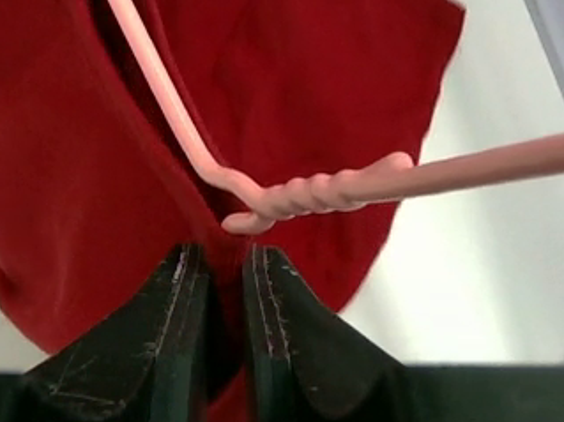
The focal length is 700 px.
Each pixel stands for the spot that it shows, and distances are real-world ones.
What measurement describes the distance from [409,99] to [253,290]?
414 millimetres

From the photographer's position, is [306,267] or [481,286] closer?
[306,267]

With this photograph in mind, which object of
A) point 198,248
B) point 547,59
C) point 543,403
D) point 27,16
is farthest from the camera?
point 547,59

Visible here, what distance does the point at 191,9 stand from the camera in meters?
0.401

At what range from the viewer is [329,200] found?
0.403ft

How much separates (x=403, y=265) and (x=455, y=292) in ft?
0.162

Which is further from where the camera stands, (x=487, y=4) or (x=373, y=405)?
(x=487, y=4)

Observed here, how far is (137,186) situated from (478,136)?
43.8 cm

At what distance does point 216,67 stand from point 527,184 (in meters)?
0.284

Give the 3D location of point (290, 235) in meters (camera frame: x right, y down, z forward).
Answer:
(0.005, 0.015, 0.435)

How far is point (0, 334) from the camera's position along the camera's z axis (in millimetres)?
356

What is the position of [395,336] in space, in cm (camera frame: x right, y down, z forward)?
(7.6, 8.4, 48.6)

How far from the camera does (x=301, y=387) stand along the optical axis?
0.242ft

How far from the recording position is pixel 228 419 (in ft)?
0.405

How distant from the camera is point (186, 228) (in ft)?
0.464

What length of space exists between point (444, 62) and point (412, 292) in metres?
0.173

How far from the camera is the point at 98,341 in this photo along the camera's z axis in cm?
8.9

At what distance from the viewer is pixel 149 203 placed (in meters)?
0.148

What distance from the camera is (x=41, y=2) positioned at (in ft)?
0.523

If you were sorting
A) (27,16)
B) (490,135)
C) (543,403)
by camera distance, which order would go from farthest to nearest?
1. (490,135)
2. (27,16)
3. (543,403)

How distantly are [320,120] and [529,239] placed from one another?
0.211 metres

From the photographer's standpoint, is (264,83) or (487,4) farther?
(487,4)

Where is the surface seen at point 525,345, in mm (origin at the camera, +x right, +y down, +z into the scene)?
(183, 100, 547)
